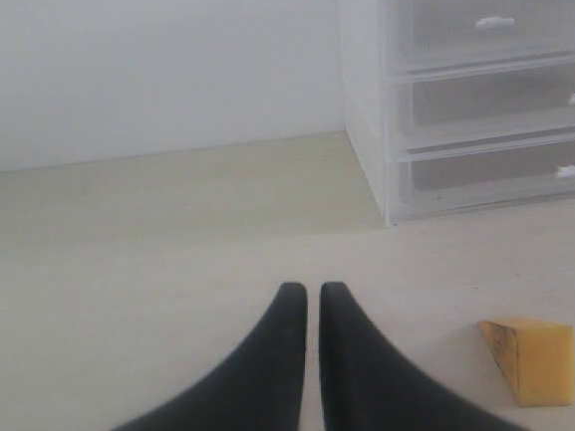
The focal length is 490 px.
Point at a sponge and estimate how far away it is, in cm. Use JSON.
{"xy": [532, 359], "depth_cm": 29.8}
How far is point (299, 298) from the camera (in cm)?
10.8
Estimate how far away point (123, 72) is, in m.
0.617
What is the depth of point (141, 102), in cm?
63.8
